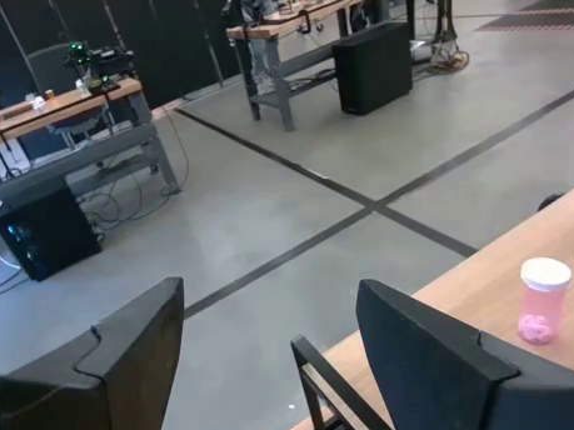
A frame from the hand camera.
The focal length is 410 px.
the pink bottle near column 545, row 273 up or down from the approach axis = down
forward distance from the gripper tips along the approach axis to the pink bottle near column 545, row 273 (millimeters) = 142
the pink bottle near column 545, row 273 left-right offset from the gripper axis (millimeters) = right by 189
